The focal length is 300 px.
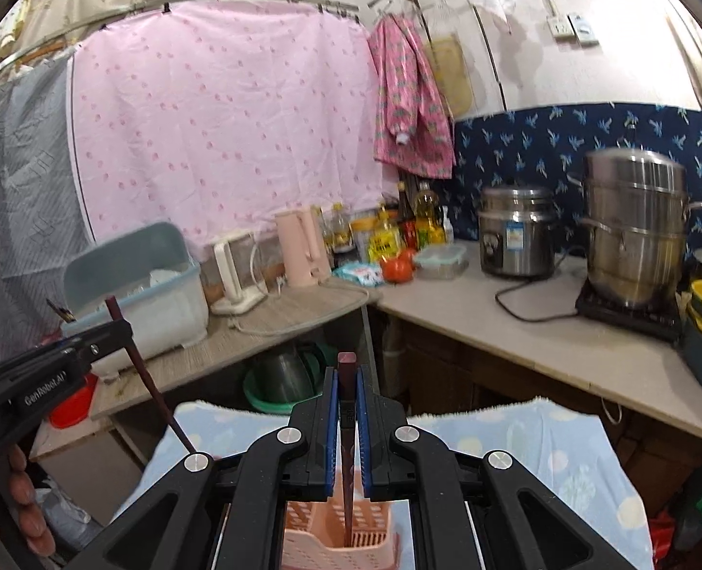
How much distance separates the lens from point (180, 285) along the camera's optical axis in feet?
2.008

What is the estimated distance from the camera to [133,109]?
0.614 metres

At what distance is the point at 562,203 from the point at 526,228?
0.960 ft

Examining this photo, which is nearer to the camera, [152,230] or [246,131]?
[152,230]

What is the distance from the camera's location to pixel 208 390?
87.6 centimetres

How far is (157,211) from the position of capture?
0.748 m

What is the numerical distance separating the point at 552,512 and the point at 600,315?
660 mm

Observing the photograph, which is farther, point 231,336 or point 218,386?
point 218,386

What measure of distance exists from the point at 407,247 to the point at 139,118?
3.408ft

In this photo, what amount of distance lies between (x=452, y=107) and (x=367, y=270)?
824 millimetres

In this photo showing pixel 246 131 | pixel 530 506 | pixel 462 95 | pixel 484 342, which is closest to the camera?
pixel 530 506

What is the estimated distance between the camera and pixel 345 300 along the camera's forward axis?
0.791 metres

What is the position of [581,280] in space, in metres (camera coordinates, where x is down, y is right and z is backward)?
(-0.025, 0.681, -0.697)

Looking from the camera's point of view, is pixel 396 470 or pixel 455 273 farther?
pixel 455 273

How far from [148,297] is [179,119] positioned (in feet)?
1.875

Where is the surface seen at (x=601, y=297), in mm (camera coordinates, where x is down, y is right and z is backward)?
(17, 562, -498)

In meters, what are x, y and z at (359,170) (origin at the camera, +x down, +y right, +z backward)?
(-0.475, 0.036, -1.179)

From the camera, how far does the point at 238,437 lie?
421 millimetres

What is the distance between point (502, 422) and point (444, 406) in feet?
1.899

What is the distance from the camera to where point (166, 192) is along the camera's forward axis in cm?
74.7

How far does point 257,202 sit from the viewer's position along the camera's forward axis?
0.947 m

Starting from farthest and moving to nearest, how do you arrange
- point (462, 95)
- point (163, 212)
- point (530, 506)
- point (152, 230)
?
point (462, 95) → point (163, 212) → point (152, 230) → point (530, 506)

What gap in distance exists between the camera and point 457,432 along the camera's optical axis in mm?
362
